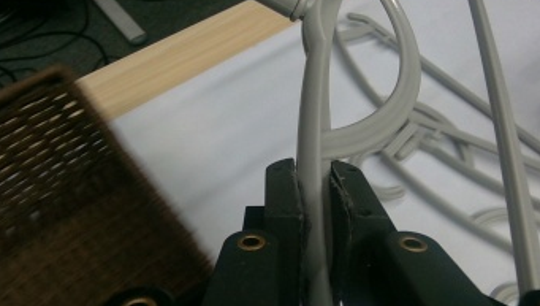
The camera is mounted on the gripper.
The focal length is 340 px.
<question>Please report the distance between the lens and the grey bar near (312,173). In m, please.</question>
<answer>about 0.085 m</answer>
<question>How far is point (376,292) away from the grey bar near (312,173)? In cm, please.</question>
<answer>about 3.2 cm</answer>
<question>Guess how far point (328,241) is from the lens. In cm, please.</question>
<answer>about 8.0 cm</answer>
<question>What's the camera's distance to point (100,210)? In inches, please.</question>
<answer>about 11.9 in</answer>
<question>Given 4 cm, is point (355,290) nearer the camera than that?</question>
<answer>no</answer>
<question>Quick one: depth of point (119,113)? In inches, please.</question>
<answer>about 15.5 in</answer>
